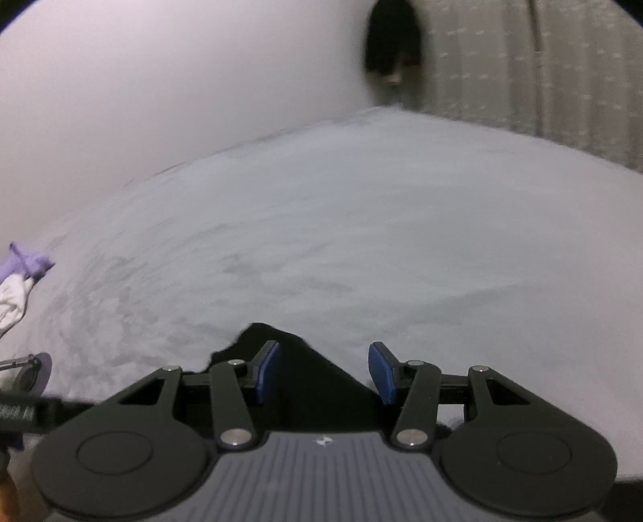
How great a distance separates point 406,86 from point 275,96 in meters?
1.15

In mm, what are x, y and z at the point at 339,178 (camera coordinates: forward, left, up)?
(486, -28, 168)

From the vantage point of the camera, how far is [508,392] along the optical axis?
0.235 feet

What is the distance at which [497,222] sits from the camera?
31.0 cm

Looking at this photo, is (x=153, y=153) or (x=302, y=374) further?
(x=153, y=153)

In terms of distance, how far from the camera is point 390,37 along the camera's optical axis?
163.7 cm

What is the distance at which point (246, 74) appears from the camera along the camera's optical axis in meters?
1.40

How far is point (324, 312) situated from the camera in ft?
0.74

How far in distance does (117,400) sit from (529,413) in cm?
10.8

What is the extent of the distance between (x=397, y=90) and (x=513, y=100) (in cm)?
97.1

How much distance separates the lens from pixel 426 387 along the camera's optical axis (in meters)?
0.08

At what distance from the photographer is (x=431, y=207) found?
0.36 meters

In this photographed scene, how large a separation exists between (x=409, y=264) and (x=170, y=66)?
1.60 m

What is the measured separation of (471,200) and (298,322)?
11.79 inches

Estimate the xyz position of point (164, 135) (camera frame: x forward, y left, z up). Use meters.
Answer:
(1.260, 0.811, 0.735)

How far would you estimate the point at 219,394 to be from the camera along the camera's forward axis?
0.243ft

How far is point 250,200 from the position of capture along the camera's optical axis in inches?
17.72

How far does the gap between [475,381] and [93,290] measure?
15.80 inches

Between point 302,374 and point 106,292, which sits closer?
point 302,374

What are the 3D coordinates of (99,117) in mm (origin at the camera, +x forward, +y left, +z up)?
(972, 1060, 764)

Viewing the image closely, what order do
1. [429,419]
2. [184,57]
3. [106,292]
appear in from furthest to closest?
1. [184,57]
2. [106,292]
3. [429,419]

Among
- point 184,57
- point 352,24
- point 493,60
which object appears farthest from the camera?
point 352,24

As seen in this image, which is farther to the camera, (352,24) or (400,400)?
(352,24)
